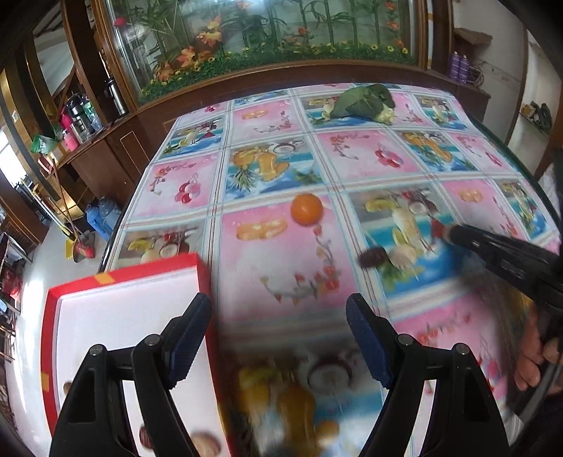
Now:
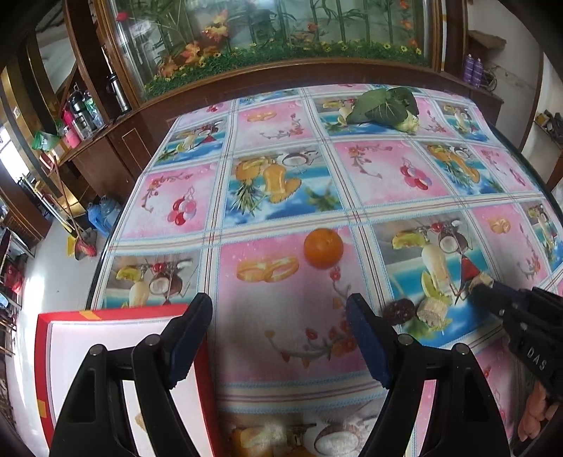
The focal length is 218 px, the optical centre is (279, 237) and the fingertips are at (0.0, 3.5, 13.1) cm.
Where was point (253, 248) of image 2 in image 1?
[250, 214]
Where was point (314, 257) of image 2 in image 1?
[300, 219]
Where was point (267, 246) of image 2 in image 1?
[261, 212]
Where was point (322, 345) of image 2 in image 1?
[309, 286]
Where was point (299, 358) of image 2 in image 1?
[289, 298]
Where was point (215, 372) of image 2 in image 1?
[218, 316]
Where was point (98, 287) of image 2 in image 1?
[111, 258]
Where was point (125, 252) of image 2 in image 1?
[136, 228]
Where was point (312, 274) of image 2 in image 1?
[299, 231]
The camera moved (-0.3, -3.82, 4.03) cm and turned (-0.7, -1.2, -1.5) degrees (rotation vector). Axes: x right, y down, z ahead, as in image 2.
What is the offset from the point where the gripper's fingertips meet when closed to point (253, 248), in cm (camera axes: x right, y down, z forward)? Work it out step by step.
In image 1: (250, 214)
Lens distortion: small
Without the rotation = (250, 214) rotated by (0.7, 1.2, 1.5) degrees = (255, 211)
Parallax in y = 211 - 248 = -37 px
Pixels from centre = 211 - 237 = -26 px
Depth = (focal length × move down - pixels from centre × move ahead) / parallax = (218 × (-3.82) - (-26) × 4.03) / (-37) = (-832.76 - (-104.78)) / (-37) = -727.98 / (-37) = 19.7 cm
Right of the camera = (x - centre x) × depth / focal length = (253 - 279) × 19.7 / 218 = -2.3 cm
Down from the camera = (y - centre y) × depth / focal length = (248 - 237) × 19.7 / 218 = 1.0 cm
From the fingertips = (right, down, depth) - fingertips = (-2.3, 1.0, 19.7) - (0.0, 3.5, 13.1) = (-2.3, -2.5, 6.6) cm
Between the fingers? no
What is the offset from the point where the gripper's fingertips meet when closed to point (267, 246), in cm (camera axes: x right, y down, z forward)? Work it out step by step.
In image 1: (261, 212)
Lens distortion: small
Without the rotation = (261, 212) rotated by (0.7, 1.2, 1.5) degrees = (266, 209)
Parallax in y = 209 - 246 = -37 px
Pixels from centre = 209 - 237 = -28 px
Depth = (focal length × move down - pixels from centre × move ahead) / parallax = (218 × (-3.82) - (-28) × 4.03) / (-37) = (-832.76 - (-112.84)) / (-37) = -719.92 / (-37) = 19.5 cm
Right of the camera = (x - centre x) × depth / focal length = (267 - 279) × 19.5 / 218 = -1.1 cm
Down from the camera = (y - centre y) × depth / focal length = (246 - 237) × 19.5 / 218 = 0.8 cm
From the fingertips = (right, down, depth) - fingertips = (-1.1, 0.8, 19.5) - (0.0, 3.5, 13.1) = (-1.1, -2.7, 6.4) cm
Between the fingers? no
